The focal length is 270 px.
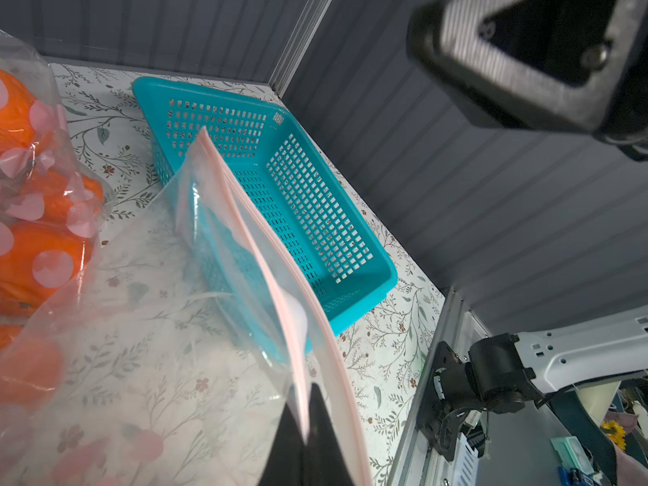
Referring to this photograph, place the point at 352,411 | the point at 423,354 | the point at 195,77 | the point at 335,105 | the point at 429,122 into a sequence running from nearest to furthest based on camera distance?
the point at 352,411 → the point at 423,354 → the point at 195,77 → the point at 429,122 → the point at 335,105

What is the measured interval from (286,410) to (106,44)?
0.61 m

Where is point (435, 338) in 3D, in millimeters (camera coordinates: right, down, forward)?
(223, 183, 576)

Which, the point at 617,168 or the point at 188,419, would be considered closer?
the point at 188,419

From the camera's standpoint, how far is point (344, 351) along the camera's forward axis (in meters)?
0.41

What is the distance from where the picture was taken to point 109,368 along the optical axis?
0.773 ft

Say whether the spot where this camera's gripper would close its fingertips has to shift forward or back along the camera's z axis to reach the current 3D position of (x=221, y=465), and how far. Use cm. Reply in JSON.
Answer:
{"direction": "forward", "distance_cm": 14.8}

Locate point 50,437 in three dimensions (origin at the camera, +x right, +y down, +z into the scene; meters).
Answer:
(-0.211, 0.140, 0.194)

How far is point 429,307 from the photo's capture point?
2.055ft

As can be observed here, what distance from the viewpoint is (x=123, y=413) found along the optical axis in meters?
0.23

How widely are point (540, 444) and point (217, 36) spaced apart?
1.05 m

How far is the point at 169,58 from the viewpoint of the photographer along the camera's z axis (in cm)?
52.4

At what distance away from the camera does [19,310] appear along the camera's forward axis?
185 millimetres

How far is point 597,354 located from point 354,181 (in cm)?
57.5

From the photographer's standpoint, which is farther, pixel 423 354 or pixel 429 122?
pixel 429 122

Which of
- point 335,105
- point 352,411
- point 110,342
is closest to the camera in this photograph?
point 352,411

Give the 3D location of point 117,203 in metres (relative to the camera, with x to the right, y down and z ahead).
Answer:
(-0.254, -0.046, 0.315)

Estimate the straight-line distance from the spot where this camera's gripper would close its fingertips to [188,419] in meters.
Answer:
0.23

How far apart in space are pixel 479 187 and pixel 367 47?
1.335 feet

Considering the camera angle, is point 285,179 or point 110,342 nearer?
point 110,342

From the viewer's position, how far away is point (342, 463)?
6.3 centimetres

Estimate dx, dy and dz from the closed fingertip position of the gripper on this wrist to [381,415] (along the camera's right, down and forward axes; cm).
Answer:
(8.7, 17.9, 29.9)

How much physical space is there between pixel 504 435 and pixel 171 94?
30.35 inches

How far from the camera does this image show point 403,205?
0.74 meters

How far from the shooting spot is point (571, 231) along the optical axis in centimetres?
59.1

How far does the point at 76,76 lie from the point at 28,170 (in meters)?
0.30

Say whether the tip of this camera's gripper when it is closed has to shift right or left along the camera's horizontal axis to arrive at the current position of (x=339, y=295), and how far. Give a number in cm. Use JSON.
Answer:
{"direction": "right", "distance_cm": 3.1}
